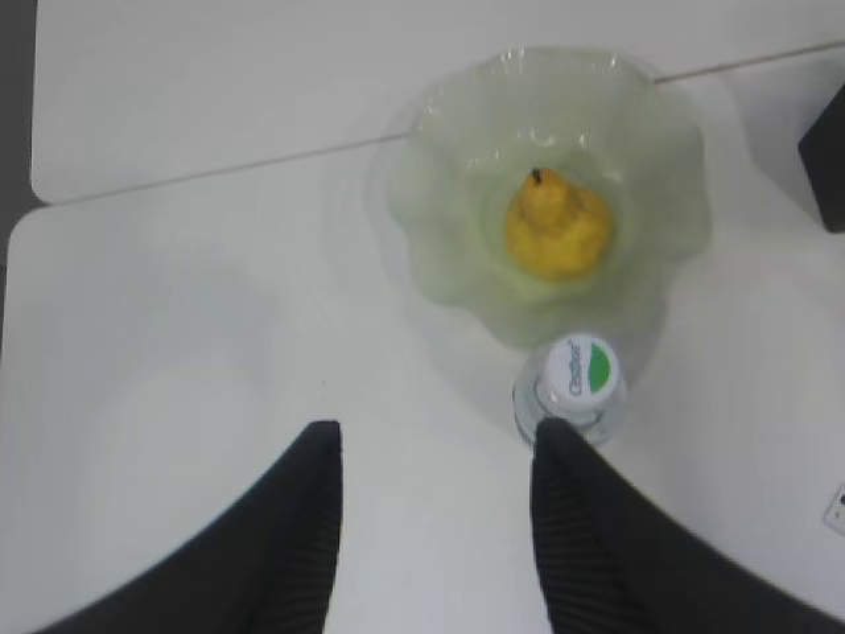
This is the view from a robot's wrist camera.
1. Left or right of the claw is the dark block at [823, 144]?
right
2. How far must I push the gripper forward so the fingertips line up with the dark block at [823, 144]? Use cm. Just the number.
35.6
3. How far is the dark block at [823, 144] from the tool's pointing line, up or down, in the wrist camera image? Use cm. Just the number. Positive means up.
+0.8
